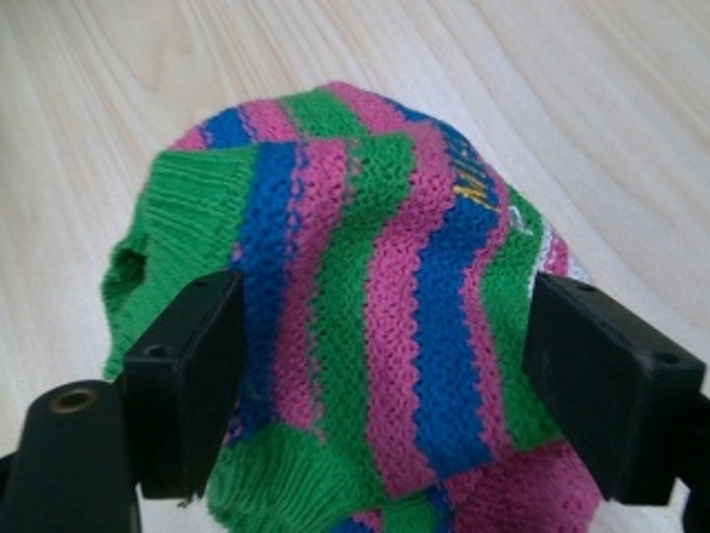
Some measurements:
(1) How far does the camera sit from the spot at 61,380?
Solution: 17.2 centimetres
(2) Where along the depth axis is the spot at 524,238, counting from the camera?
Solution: 11.4 centimetres
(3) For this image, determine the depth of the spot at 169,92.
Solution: 20.1 centimetres
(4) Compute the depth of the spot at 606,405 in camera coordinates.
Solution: 7.4 centimetres
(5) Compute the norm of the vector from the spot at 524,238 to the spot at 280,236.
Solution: 5.7 centimetres
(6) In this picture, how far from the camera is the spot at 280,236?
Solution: 11.4 centimetres
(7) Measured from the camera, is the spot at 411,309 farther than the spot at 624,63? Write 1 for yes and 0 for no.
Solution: 0
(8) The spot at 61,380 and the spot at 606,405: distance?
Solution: 17.7 centimetres
